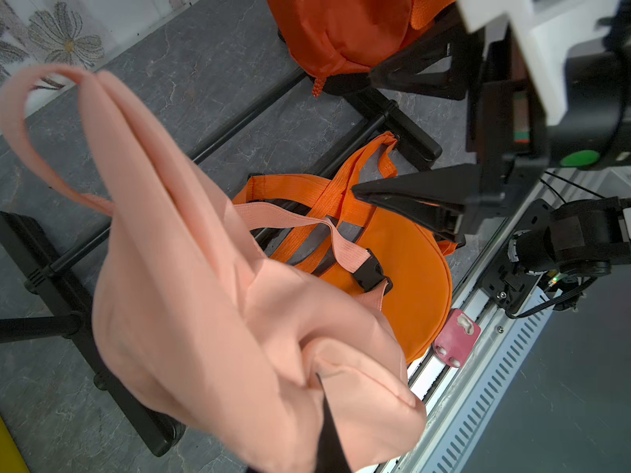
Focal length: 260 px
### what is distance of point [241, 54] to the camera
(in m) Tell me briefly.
It's 0.481 m away.

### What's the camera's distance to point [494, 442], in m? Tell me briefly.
Roughly 0.396 m from the viewpoint.

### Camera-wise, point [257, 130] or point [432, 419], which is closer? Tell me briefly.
Point [432, 419] is closest.

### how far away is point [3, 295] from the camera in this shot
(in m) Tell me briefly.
Somewhere near 0.344 m.

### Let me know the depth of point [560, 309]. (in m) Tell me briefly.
Looks like 0.453 m.

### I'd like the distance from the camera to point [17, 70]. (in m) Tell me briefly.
Point [17, 70] sits about 0.399 m away.

